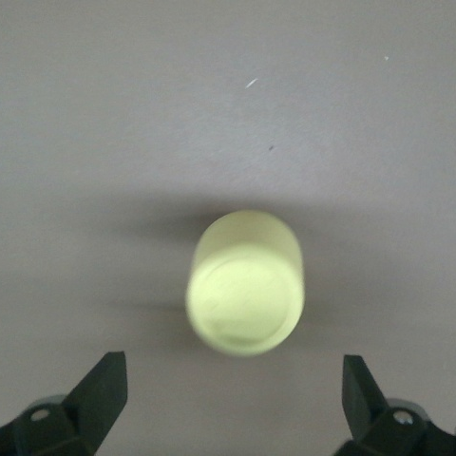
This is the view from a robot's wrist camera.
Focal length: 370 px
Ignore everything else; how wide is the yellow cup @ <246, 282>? Approximately 0.057 m.
